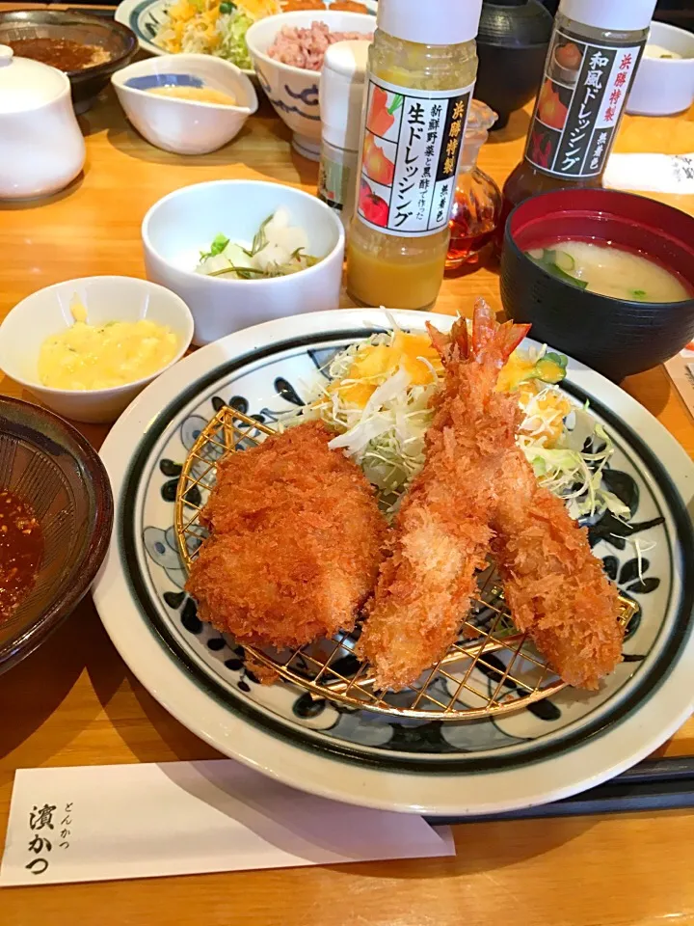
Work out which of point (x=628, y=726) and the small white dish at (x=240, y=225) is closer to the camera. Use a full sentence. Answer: Depth-wise, of point (x=628, y=726) and the small white dish at (x=240, y=225), the nearer is point (x=628, y=726).
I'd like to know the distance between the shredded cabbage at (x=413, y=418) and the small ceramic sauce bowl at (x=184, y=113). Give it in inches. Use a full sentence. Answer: Taking depth into account, the shredded cabbage at (x=413, y=418) and the small ceramic sauce bowl at (x=184, y=113) are 10.7 inches apart.
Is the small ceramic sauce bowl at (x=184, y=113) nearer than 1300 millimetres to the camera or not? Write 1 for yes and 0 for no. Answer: 1
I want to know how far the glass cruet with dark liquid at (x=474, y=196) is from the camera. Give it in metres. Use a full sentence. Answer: The glass cruet with dark liquid at (x=474, y=196) sits 0.500 metres from the camera.
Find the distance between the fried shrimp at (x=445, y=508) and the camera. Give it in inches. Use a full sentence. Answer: Seen from the camera, the fried shrimp at (x=445, y=508) lies at a depth of 13.6 inches.
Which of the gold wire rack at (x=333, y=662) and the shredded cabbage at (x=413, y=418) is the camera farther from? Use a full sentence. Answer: Of the two, the gold wire rack at (x=333, y=662) and the shredded cabbage at (x=413, y=418), the farther is the shredded cabbage.
